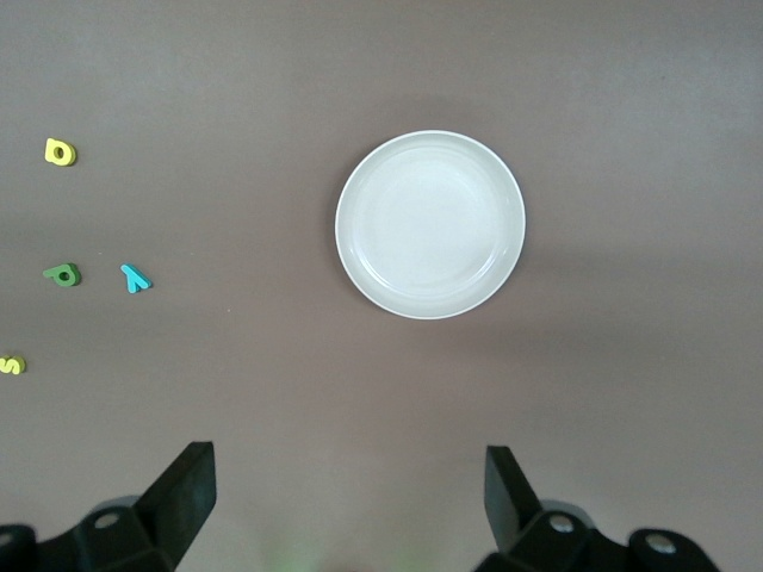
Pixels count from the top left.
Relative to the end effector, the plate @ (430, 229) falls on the right.
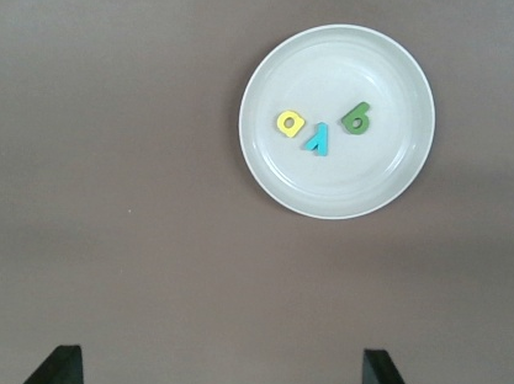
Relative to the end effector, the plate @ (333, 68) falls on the right.
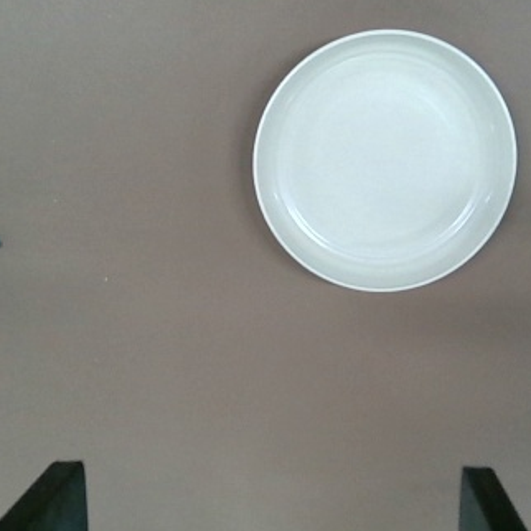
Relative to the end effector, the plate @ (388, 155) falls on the right.
